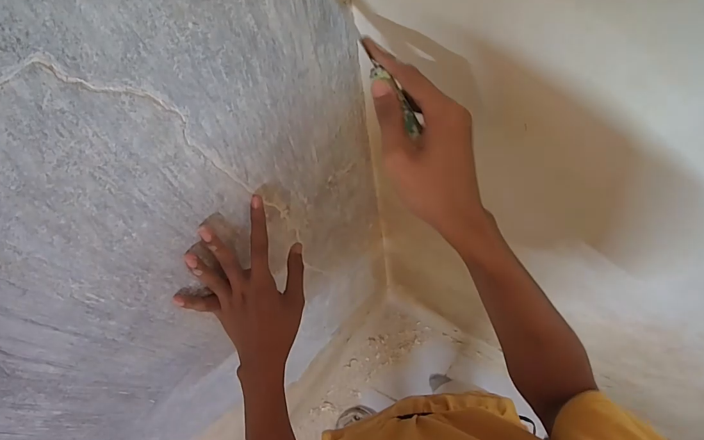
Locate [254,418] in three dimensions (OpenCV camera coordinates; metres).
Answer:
(-0.109, 0.229, 0.399)

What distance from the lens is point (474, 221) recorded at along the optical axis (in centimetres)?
28.4

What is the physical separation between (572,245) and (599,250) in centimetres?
4.2

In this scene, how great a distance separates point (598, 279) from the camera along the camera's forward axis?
506 mm

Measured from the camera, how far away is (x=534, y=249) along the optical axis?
0.550 m

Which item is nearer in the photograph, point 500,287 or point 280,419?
point 500,287

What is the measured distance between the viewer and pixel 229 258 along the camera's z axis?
370 millimetres

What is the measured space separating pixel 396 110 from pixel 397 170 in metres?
0.049

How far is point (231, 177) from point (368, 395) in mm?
1383

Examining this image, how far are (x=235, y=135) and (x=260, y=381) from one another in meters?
0.263

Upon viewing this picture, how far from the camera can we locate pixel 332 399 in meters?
1.495

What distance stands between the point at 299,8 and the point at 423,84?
0.380 feet

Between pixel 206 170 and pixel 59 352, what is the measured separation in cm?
20.0

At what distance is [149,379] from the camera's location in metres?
0.382

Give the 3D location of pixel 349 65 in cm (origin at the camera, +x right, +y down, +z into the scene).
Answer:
(-0.2, -16.0, 39.0)

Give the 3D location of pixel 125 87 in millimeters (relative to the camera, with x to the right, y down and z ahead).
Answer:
(-131, -73, 191)

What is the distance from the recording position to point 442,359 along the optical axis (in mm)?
1506

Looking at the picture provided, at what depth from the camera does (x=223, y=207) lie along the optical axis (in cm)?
34.4

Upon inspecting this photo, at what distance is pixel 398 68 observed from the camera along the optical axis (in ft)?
0.932
